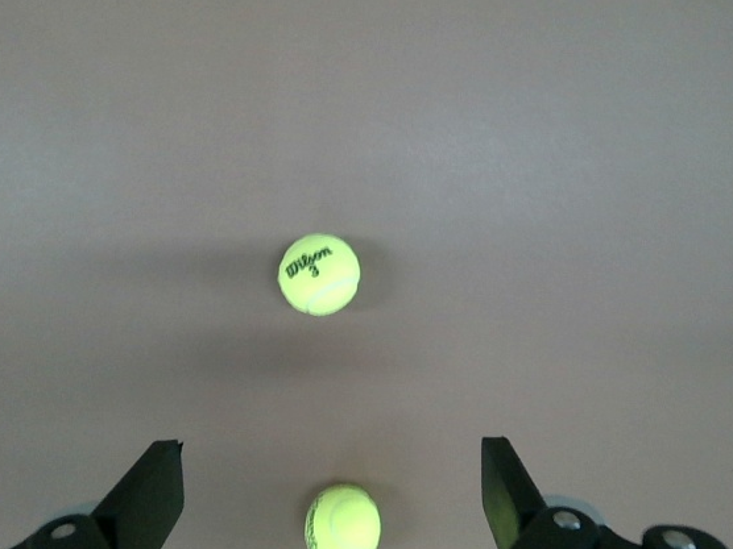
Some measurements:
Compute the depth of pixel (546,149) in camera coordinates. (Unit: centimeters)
The camera is 44.1 cm from pixel (546,149).
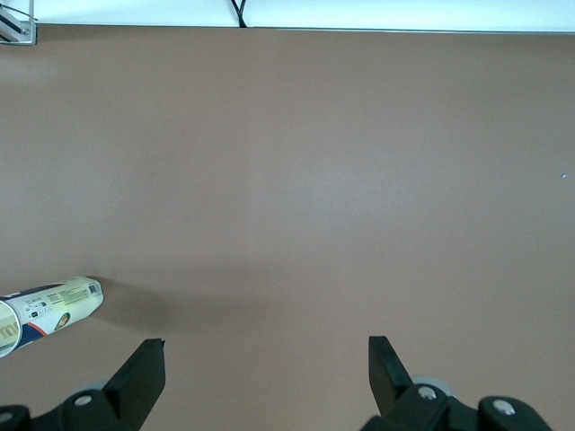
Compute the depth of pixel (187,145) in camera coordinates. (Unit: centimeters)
The camera is 64.1 cm from pixel (187,145).
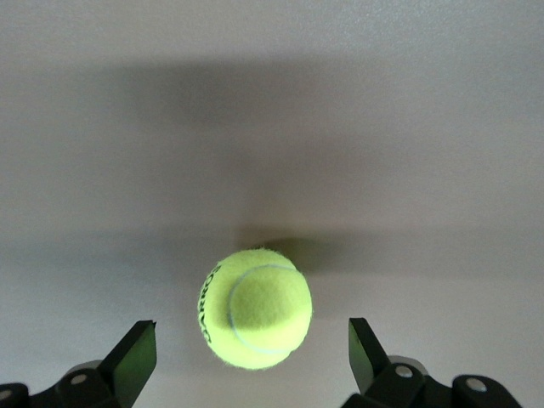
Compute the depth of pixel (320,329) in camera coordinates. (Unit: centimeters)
The camera is 24.0 cm from pixel (320,329).
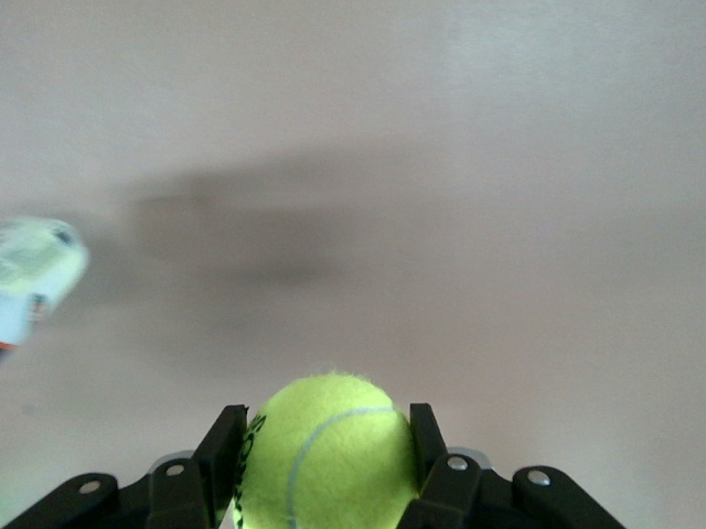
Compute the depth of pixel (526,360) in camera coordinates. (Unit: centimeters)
The camera is 46.1 cm from pixel (526,360).
